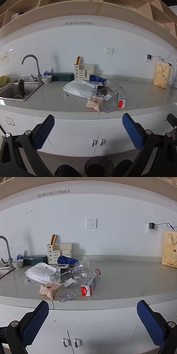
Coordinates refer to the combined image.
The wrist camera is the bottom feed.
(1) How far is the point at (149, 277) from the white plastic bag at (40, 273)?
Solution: My estimate is 64.7 cm.
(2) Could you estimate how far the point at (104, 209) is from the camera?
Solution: Maybe 86.3 cm.
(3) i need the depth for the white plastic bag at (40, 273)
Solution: About 53.0 cm from the camera.
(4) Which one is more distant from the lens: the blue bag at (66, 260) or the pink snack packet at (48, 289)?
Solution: The blue bag is farther.
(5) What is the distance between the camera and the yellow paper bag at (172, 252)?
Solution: Close to 79.7 cm.
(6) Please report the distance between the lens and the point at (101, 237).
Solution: Roughly 94.1 cm.
